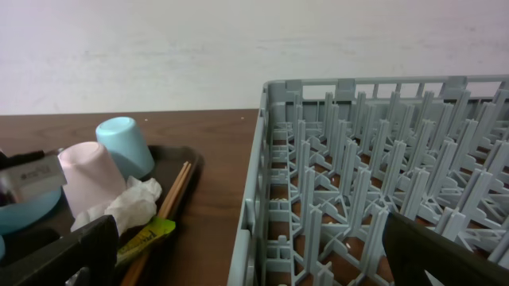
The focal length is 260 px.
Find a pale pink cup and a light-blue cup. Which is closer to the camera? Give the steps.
Pale pink cup: pixel (96, 183), depth ≈ 31.6 cm
Light-blue cup: pixel (119, 134), depth ≈ 36.5 cm
Comparison: 31.6 < 36.5
Closer: pale pink cup
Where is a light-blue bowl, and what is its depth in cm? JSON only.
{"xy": [20, 214], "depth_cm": 30.8}
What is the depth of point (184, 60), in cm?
57.2
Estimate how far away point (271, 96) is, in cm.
47.2
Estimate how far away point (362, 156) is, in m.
0.424
